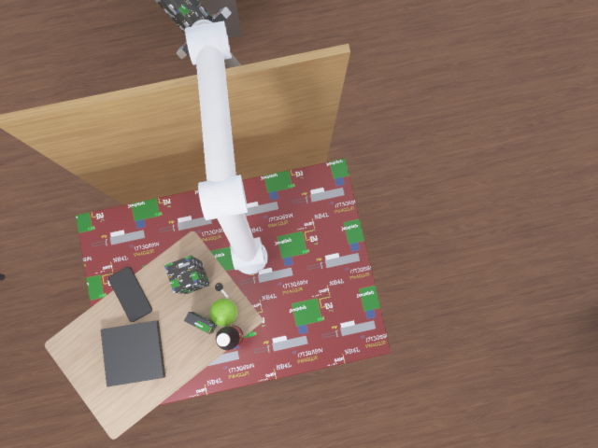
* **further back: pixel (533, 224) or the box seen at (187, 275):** pixel (533, 224)
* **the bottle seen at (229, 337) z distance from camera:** 1.44 m
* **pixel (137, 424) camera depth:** 2.47 m
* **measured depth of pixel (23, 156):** 2.63 m
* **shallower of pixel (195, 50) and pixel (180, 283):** pixel (195, 50)
